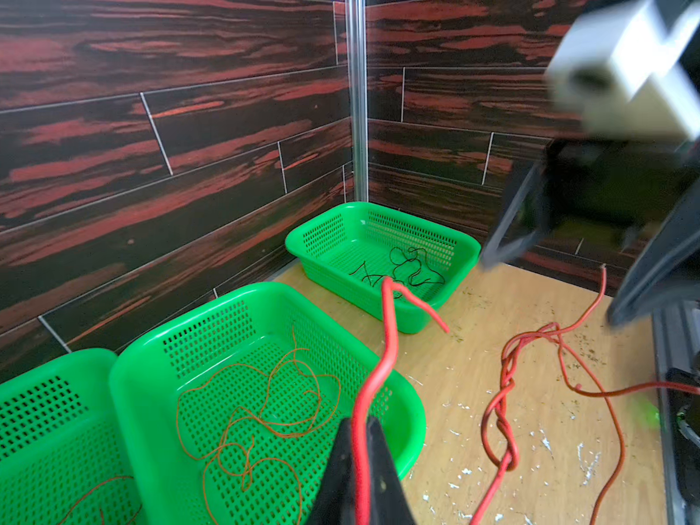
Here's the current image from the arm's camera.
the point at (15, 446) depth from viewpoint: 15.0 inches
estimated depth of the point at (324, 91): 27.2 inches
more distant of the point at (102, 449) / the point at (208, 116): the point at (208, 116)
